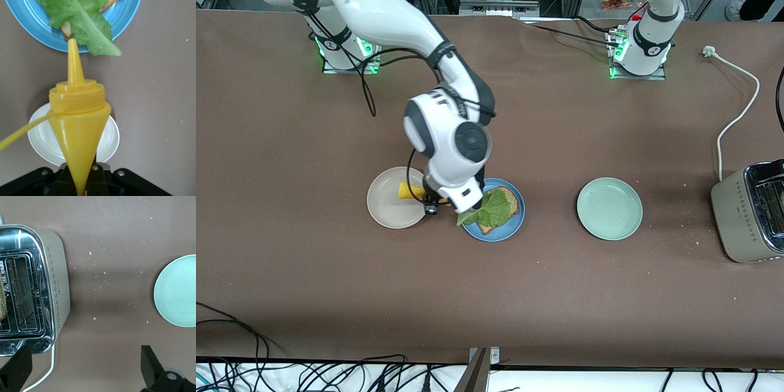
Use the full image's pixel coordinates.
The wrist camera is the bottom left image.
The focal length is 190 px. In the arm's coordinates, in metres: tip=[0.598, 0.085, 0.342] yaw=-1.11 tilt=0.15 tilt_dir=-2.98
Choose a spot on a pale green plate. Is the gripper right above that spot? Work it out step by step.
Pale green plate: pixel (192, 291)
Spot straight below the gripper: (100, 272)
Offset right in the image ≈ 0.249 m
Offset up in the image ≈ -0.053 m
Image right, in the arm's axes = (cos(yaw), sin(yaw)) = (cos(-1.11), sin(-1.11)) = (0.445, -0.896)
Image up, in the arm's axes = (-sin(yaw), cos(yaw)) = (0.896, 0.445)
Move = offset right × image right + offset up × image up = 0.249 × (0.445, -0.896) + (-0.053) × (0.896, 0.445) = (0.063, -0.247) m
Target = tip + move = (0.598, 0.085) + (0.063, -0.247) = (0.661, -0.162) m
Distance to move = √(0.063² + (-0.247)²) = 0.255 m
Lined up (within 0.02 m)? 0.255 ≥ 0.02, so no
